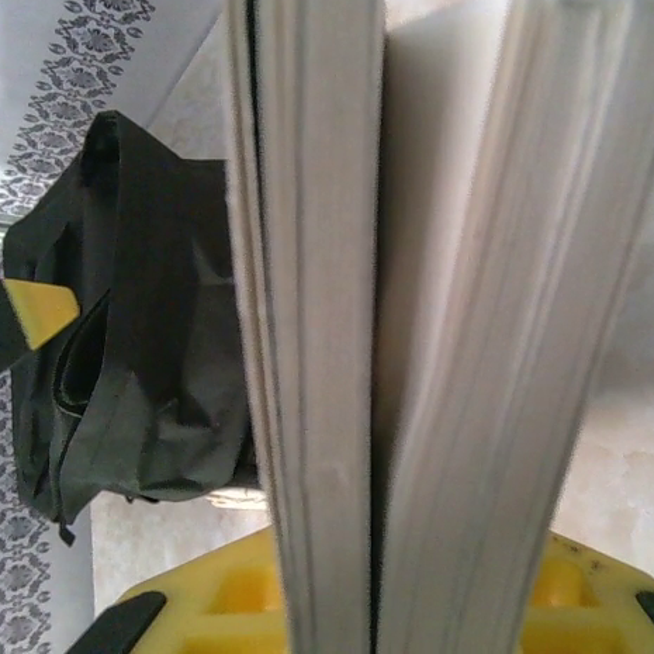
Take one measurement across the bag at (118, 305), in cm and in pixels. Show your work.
True size ≈ 27.7 cm
Endpoints: (98, 113), (139, 497)
Apparent size = √((139 − 98)² + (497 − 113)²) = 386 px
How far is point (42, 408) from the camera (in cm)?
45.0
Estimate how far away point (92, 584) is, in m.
0.738
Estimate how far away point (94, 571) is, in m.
0.689
